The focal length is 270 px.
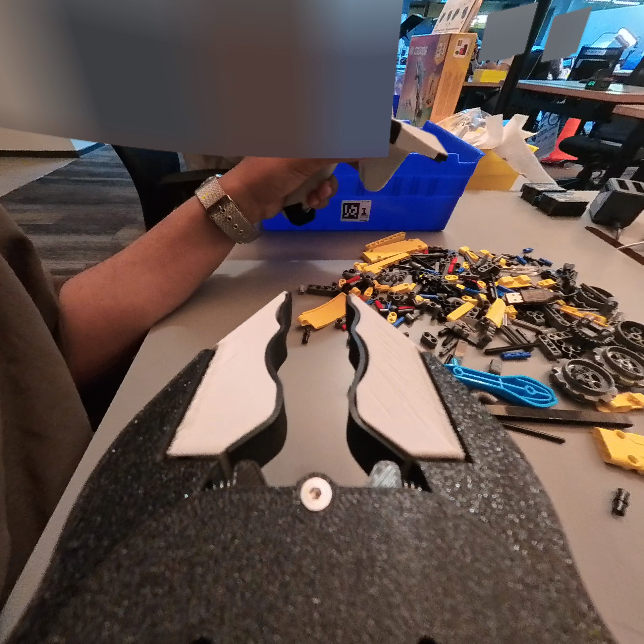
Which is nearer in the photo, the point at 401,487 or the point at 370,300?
the point at 401,487

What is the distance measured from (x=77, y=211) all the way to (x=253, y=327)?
114.45 inches

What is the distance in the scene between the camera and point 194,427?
0.068 m

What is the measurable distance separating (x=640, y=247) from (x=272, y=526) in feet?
1.918

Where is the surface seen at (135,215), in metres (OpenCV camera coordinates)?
(-1.454, -0.829, 2.104)

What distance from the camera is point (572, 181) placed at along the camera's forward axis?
225.4 centimetres

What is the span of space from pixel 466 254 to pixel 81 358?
1.421ft

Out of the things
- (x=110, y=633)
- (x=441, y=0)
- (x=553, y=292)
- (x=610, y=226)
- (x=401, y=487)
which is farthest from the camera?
(x=441, y=0)

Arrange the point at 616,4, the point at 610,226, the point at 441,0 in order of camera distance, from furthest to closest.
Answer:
the point at 441,0 > the point at 616,4 > the point at 610,226

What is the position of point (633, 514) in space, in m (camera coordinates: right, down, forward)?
(0.181, 0.112, 0.157)

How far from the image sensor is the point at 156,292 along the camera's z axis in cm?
25.5

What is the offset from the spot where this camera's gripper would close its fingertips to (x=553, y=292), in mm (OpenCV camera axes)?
(231, -15, 117)

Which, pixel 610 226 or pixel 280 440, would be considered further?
pixel 610 226

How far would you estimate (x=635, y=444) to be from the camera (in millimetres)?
178

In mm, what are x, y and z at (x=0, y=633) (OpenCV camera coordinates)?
(-144, 139, 121)

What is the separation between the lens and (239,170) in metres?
0.243

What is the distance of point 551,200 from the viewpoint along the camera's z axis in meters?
0.444

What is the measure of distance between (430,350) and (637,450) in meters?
0.139

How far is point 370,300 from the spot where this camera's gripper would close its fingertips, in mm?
139

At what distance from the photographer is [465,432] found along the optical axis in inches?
2.67

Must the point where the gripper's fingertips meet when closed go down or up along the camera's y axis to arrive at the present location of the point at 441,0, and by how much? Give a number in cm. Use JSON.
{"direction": "up", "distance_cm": 519.7}

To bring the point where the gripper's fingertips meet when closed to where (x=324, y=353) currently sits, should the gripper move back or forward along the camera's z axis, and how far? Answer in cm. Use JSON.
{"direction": "forward", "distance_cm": 8.4}

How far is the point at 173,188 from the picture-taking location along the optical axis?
75.6 centimetres

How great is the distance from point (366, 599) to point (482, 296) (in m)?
0.300

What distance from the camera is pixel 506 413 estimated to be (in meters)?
0.192

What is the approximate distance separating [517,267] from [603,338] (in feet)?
0.404

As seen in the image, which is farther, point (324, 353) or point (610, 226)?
point (610, 226)
